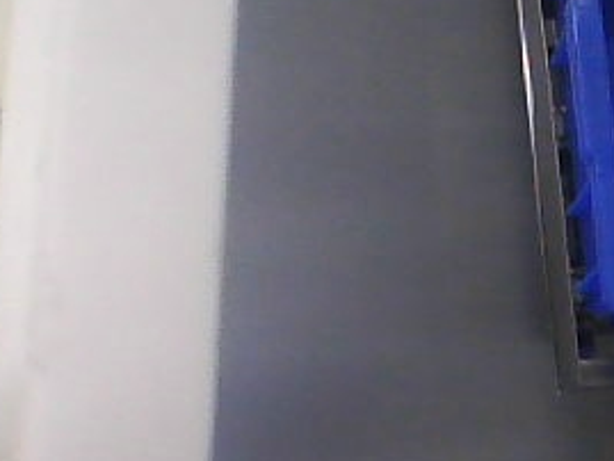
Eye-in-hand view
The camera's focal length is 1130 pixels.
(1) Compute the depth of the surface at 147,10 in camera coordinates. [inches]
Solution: Roughly 3.6 in
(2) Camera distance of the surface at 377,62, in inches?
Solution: Roughly 39.1 in
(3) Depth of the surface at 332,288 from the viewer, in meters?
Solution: Roughly 0.984 m
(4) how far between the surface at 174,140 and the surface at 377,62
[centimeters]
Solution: Roughly 91.5 cm
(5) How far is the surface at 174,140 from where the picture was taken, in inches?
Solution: Roughly 3.6 in
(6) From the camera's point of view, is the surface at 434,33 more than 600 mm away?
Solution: Yes
